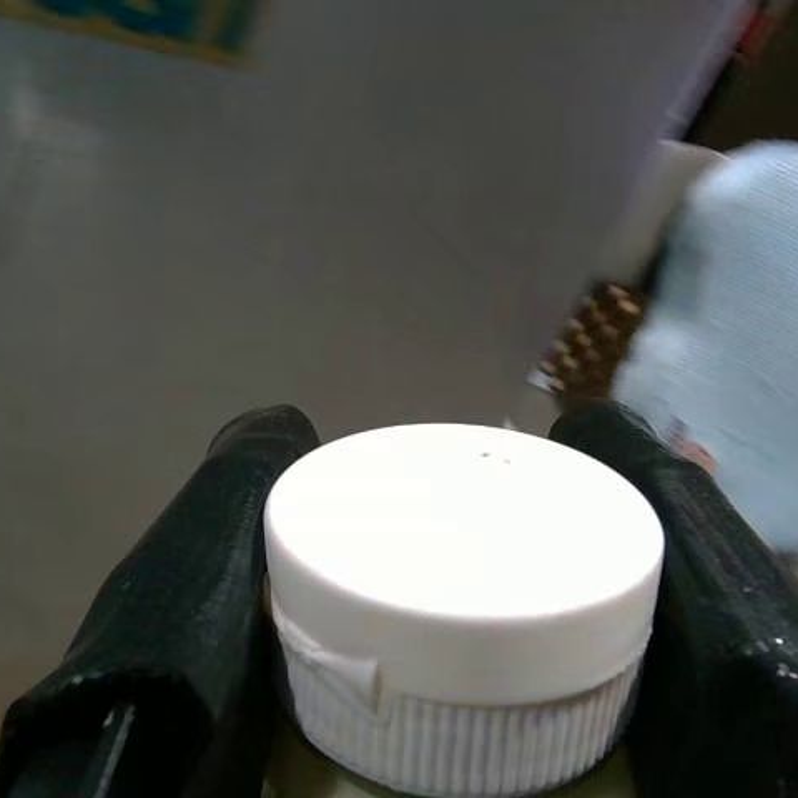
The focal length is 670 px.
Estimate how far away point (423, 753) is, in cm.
5.6
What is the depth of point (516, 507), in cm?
6.4
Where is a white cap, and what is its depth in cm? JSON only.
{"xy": [463, 551], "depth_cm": 5.8}
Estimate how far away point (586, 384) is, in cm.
85.1
